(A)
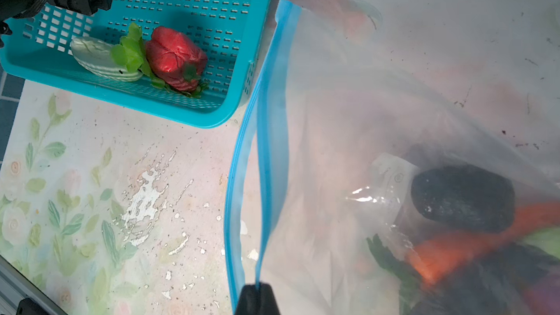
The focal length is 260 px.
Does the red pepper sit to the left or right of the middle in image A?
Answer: left
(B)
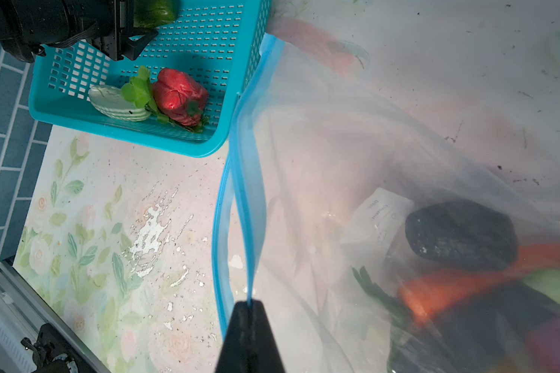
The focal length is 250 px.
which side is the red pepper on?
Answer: left
